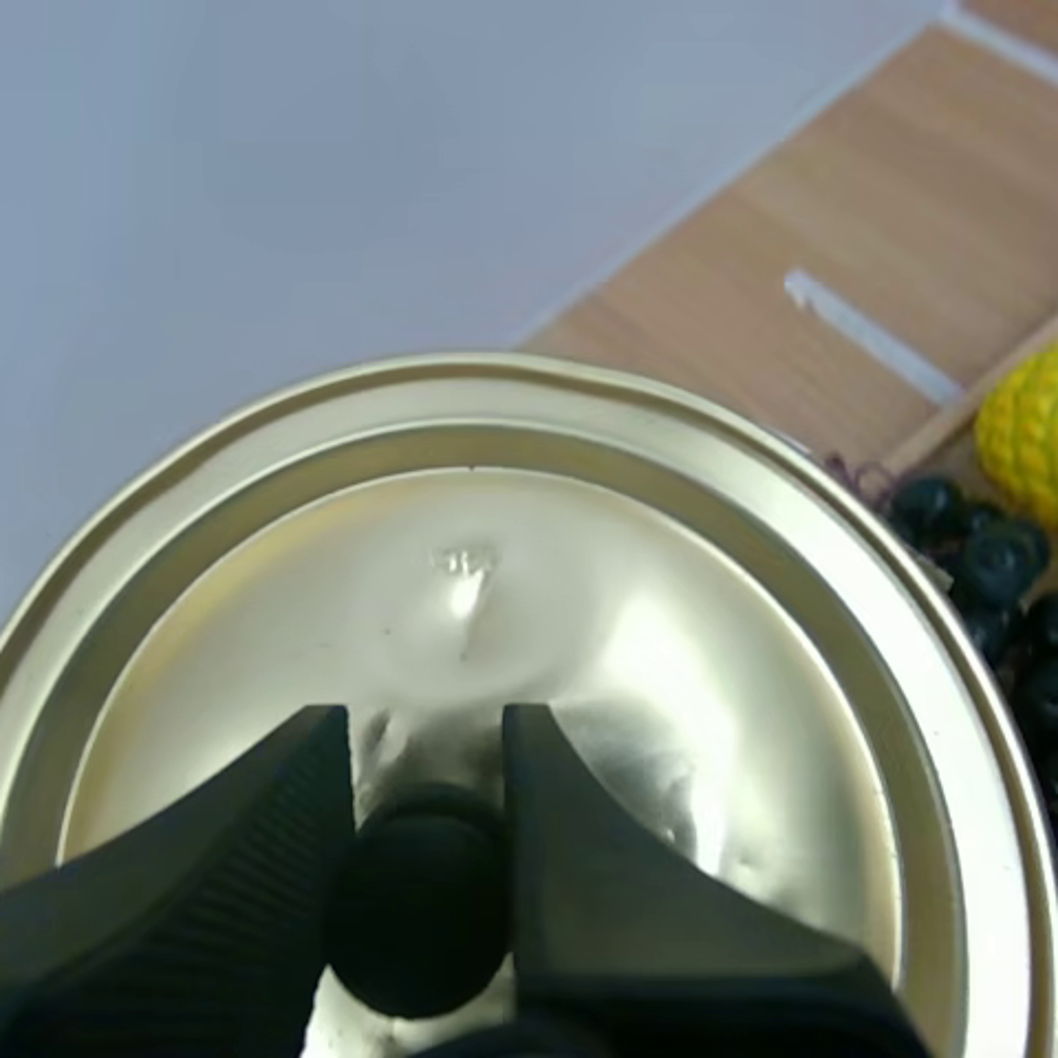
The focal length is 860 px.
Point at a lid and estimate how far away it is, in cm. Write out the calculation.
Position in the image: (430, 541)
Edge pixels: (20, 609), (1014, 742)
Size in the image = sqrt((1014 - 20)**2 + (742 - 609)**2) = 1003 px
True size ~ 15.5 cm
Distance from the camera = focal length * true size / size in the image = 860 * 15.5 / 1003 = 13.3 cm
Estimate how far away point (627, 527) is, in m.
0.143
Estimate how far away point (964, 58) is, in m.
0.399
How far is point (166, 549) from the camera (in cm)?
14.5
